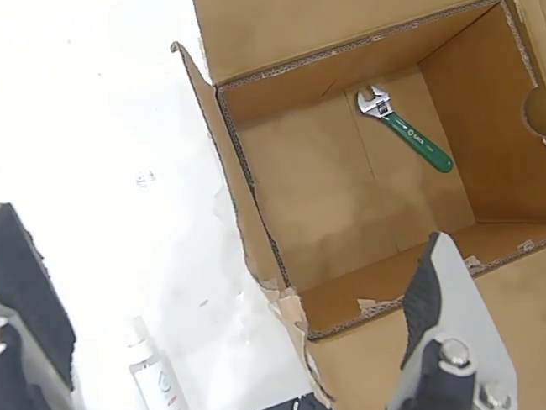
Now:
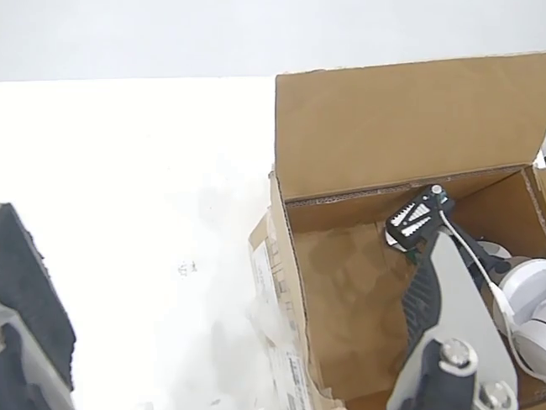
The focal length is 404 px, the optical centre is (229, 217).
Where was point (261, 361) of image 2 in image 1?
[239, 255]
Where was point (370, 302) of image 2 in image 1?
[345, 174]
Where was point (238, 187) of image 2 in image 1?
[181, 79]
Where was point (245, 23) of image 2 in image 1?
out of view
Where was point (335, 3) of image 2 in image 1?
out of view
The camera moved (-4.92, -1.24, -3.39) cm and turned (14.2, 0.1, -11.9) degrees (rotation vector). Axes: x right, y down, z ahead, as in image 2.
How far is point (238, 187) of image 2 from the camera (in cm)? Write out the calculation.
In image 1: (181, 79)
Lens distortion: small
With the camera's turn undone = (181, 79) rotated by (-14.2, -0.1, 11.9) degrees = (201, 177)
Disparity in x = 201 - 238 = -37 px
Pixels from centre = 201 - 229 = -28 px
Depth = (focal length * move right - pixels from centre * move ahead) / disparity = (404 * (-4.92) - (-28) * (-3.39)) / (-37) = (-1987.68 - 94.92) / (-37) = -2082.6 / (-37) = 56.3 cm
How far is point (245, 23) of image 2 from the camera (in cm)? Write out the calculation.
In image 1: out of view, so can't triangulate
Estimated depth ≈ 139.4 cm
